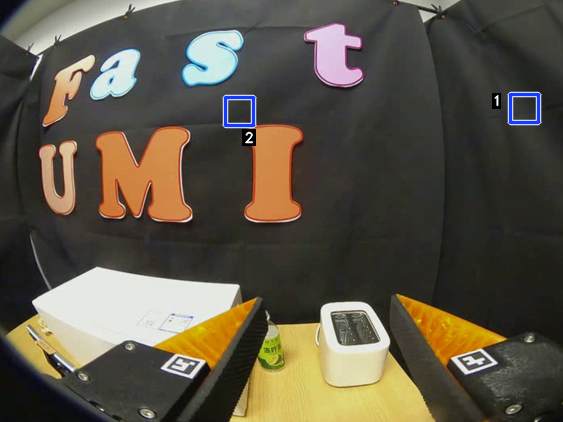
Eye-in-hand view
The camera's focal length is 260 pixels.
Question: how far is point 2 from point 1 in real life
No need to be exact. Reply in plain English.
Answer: The estimated distance from point 2 to point 1 is 822 millimeters.

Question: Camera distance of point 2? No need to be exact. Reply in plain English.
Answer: The distance from the camera to point 2 is 662 millimeters.

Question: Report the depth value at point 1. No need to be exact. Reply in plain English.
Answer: The camera is separated from point 1 by 405 millimeters.

